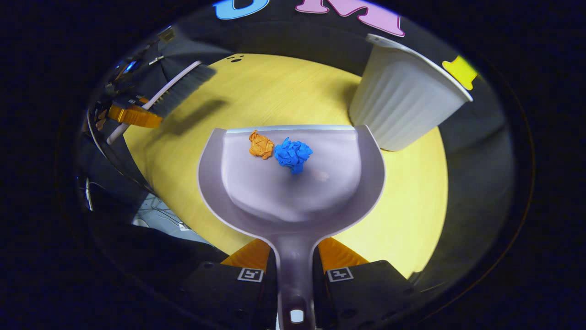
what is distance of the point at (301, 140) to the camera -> 7.3 in
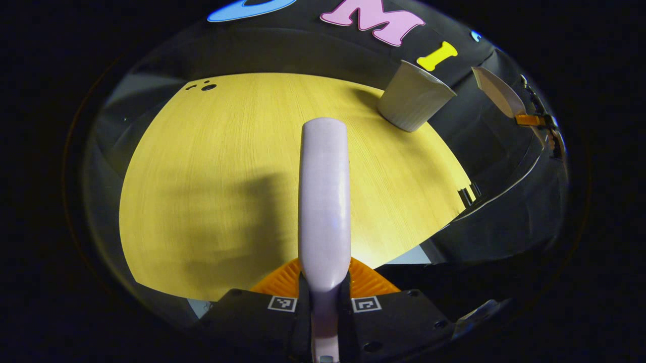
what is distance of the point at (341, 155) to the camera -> 4.9 in
